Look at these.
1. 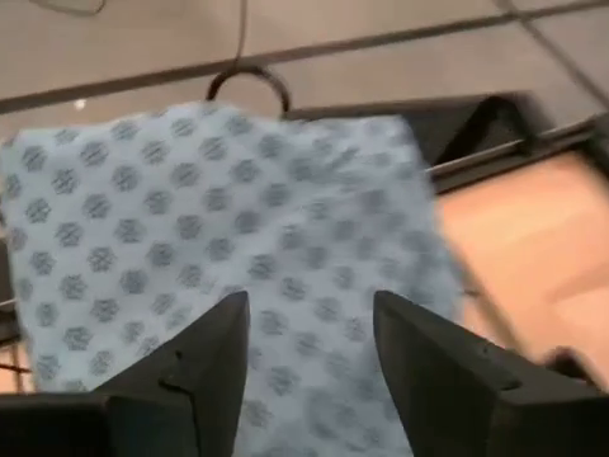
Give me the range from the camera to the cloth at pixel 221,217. 7.3 inches
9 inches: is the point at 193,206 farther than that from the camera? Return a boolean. False
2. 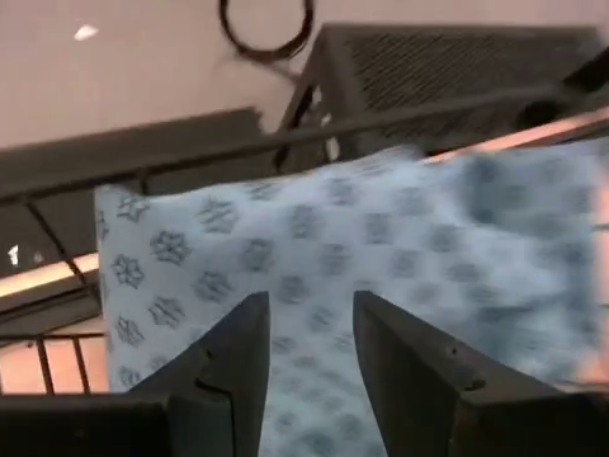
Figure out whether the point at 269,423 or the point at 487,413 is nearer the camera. The point at 487,413
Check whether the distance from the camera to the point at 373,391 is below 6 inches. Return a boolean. True
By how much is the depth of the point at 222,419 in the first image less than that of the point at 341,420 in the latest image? 3.2 inches
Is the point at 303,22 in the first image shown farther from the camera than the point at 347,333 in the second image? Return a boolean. True
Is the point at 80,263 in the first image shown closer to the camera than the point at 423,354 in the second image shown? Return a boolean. False
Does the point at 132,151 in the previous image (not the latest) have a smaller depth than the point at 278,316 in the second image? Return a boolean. False
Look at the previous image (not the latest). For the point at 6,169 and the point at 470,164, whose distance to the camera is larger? The point at 470,164
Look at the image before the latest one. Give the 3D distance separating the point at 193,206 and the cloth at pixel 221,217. 0.5 inches
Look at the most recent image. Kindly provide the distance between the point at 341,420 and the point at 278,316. 1.8 inches
